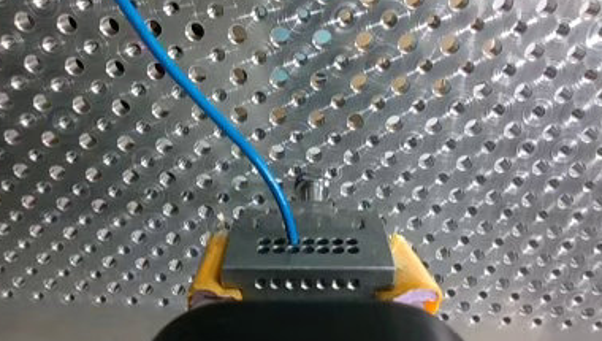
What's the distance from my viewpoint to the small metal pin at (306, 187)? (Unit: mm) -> 257
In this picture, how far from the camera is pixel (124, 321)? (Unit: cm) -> 31.5
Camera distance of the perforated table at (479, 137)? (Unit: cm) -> 24.9
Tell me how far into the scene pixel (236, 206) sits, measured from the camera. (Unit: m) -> 0.272
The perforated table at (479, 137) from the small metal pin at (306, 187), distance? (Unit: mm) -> 94
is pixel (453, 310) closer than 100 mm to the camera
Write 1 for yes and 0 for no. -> 0
